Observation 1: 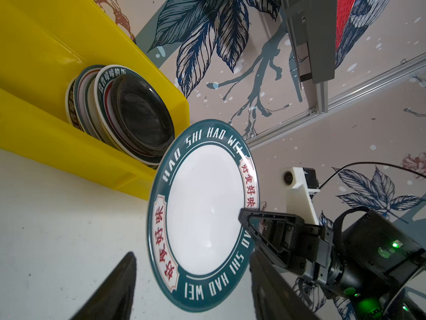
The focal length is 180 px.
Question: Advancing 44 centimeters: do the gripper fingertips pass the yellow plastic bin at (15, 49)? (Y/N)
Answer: Y.

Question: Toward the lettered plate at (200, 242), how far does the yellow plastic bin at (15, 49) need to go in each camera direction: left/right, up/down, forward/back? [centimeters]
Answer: right: 26.2; down: 23.2; back: 5.8

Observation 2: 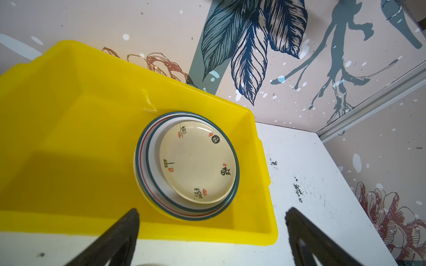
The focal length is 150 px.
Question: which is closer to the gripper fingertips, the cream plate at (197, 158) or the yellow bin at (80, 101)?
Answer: cream plate

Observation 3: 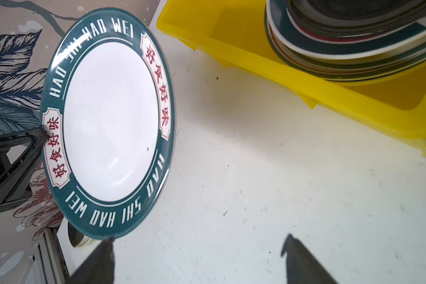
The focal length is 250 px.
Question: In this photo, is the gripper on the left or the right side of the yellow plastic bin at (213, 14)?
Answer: left

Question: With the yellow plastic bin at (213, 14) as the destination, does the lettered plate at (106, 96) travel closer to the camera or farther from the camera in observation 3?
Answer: farther

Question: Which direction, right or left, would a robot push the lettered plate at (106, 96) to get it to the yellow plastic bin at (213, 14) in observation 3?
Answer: right

